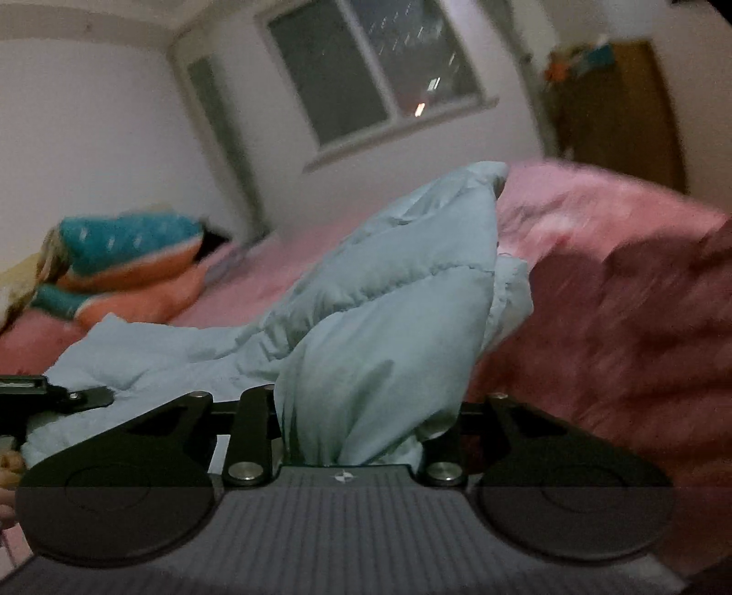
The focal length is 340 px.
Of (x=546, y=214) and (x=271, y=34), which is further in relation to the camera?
(x=271, y=34)

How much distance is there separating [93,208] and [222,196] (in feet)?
3.856

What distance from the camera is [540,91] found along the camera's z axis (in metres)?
1.593

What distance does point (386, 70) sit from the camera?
1940 millimetres

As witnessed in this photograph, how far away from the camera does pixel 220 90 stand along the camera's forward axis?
6.853 ft

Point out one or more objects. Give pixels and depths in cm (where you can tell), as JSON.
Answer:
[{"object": "bed", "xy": [572, 215], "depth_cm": 49.3}, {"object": "dark red quilt", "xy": [618, 330]}, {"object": "jacket", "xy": [389, 311]}]

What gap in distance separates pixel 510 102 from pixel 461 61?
0.429 metres

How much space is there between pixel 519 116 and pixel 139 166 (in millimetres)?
2441

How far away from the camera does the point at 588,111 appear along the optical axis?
122.9 cm

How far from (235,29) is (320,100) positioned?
954 mm

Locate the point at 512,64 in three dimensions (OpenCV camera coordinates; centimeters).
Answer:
(99.2, -154.0, 162.2)

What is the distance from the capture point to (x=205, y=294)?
4.313 ft

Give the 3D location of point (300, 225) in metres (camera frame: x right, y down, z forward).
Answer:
(-0.432, -0.582, 2.474)

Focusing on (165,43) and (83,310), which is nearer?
(83,310)

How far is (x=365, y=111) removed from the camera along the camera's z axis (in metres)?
2.101

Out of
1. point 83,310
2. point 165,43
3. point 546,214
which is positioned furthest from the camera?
point 165,43

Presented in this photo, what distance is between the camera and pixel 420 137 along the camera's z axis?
2025 mm

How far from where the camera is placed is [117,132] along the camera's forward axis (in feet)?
4.887
